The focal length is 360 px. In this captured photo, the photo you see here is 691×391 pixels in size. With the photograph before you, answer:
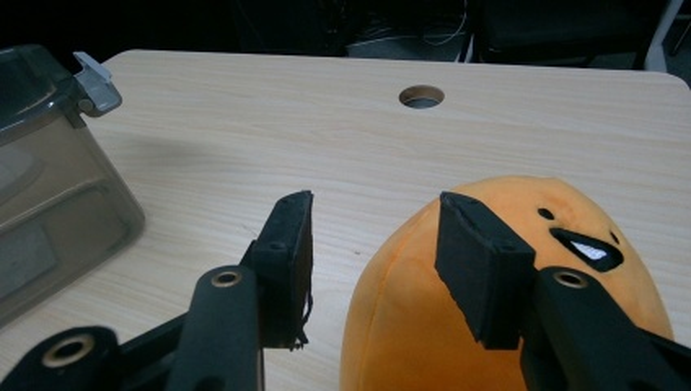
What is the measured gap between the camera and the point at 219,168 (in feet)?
1.147

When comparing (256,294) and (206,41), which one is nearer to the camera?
(256,294)

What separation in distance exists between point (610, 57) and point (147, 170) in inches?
50.16

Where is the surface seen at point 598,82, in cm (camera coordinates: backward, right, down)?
(-37.0, 26.8, -11.9)

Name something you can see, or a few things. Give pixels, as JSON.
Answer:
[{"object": "orange plush toy", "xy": [408, 325]}]

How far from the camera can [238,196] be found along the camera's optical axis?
31.7 centimetres

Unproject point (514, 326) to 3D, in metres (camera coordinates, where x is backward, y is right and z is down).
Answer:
(-0.073, 0.035, 0.027)

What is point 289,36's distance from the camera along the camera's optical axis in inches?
66.28

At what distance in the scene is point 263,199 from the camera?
311mm

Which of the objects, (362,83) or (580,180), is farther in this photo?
(362,83)

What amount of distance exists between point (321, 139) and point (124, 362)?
1.032 feet

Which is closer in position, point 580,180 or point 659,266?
point 659,266

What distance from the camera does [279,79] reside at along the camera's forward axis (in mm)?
467

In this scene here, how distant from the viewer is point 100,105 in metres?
0.241

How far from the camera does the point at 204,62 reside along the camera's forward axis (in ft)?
1.768

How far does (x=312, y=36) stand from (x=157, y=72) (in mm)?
1262

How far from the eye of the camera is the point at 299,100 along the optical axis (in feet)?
1.385

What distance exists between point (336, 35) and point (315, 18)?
0.224 meters
